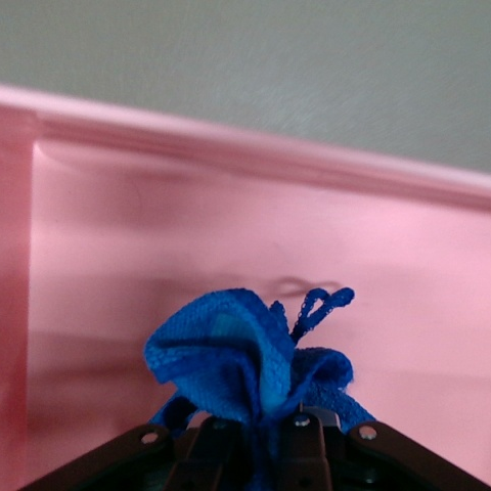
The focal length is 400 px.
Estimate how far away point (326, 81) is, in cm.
18.6
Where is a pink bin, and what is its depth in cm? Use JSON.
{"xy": [110, 214], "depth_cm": 19.1}
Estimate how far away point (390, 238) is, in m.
0.208
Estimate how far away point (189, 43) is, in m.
0.176
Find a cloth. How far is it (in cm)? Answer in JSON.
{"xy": [228, 353], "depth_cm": 12.1}
